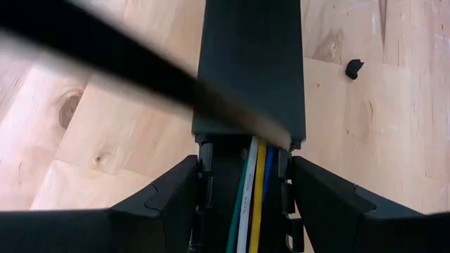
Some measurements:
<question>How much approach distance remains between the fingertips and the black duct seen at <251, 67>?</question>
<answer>roughly 1.3 centimetres</answer>
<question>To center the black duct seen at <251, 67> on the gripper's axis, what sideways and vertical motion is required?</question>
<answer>right by 0.1 centimetres and up by 4.6 centimetres</answer>
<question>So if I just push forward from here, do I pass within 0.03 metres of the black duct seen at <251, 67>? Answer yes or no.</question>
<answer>no</answer>
